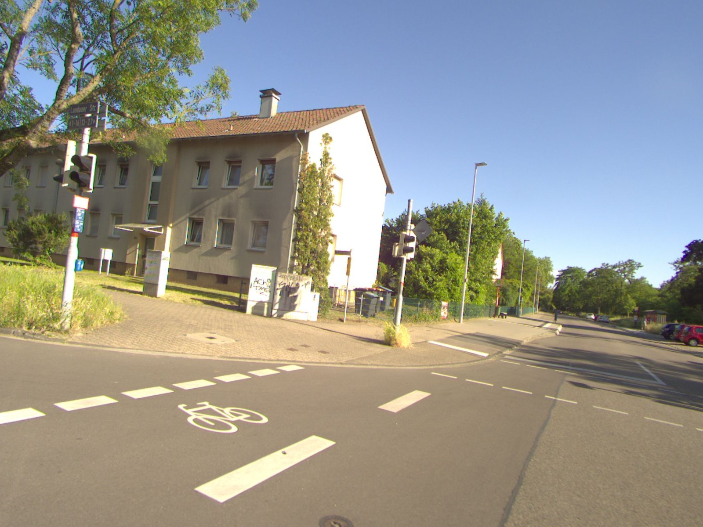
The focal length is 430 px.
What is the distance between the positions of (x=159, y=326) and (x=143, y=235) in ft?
52.6

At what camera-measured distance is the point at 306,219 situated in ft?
45.9

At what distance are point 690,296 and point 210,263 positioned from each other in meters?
42.0

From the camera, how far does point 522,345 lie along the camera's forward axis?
692 inches

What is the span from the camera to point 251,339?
29.7ft

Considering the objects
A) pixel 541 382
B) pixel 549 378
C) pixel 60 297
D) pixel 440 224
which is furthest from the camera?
pixel 440 224

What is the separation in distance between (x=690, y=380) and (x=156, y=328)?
1449 centimetres

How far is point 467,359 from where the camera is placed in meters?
11.0

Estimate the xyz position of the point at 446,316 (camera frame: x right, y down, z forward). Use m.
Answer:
(4.86, 2.62, 22.36)

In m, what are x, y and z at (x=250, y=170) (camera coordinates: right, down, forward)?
(-4.71, -4.15, 20.18)

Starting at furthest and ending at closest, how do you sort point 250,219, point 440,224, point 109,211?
1. point 440,224
2. point 109,211
3. point 250,219

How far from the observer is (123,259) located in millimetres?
23600

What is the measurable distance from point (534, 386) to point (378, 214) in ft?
61.2

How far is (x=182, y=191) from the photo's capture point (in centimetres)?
2200

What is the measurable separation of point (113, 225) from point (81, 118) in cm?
1632

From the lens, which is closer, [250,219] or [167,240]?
[250,219]

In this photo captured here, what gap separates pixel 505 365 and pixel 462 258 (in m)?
16.2

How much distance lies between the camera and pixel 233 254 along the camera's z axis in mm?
20154

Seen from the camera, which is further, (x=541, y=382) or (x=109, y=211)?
(x=109, y=211)

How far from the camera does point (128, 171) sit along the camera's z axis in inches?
1000

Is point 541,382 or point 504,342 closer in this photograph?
point 541,382

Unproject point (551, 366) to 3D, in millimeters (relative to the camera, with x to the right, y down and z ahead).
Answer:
(5442, 2712, 11845)

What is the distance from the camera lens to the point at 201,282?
21.0m
